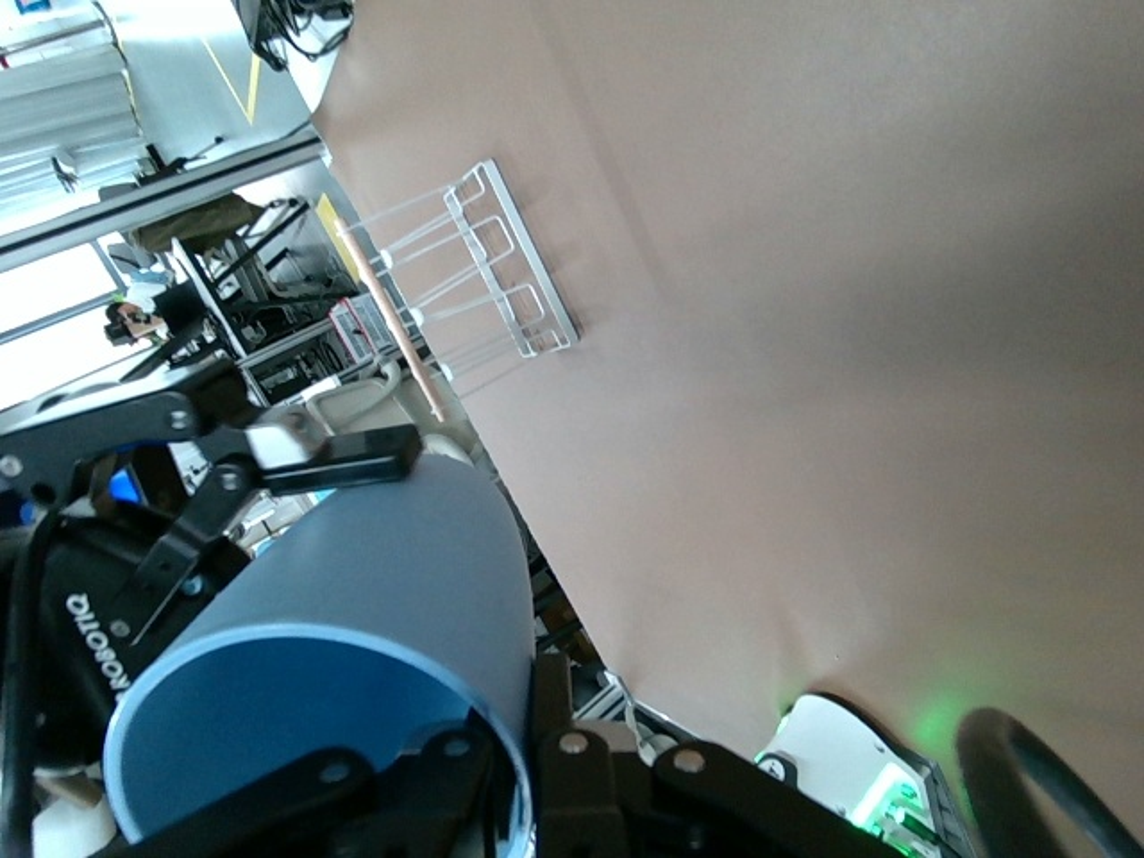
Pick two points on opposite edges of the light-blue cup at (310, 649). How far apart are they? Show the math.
Physical span ≈ 6.7 cm
Opposite edges: (172, 645), (531, 657)
Span in the image = √((531 − 172)² + (657 − 645)²) = 359 px
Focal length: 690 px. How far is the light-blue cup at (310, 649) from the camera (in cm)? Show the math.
Depth = focal length × physical span ÷ span in the image = 690 × 6.7 ÷ 359 = 12.9 cm
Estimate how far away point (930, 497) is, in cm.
52.0
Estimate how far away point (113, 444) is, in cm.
20.4
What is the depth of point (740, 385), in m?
0.63
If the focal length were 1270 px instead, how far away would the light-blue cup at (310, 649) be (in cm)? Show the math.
Depth = focal length × physical span ÷ span in the image = 1270 × 6.7 ÷ 359 = 23.7 cm
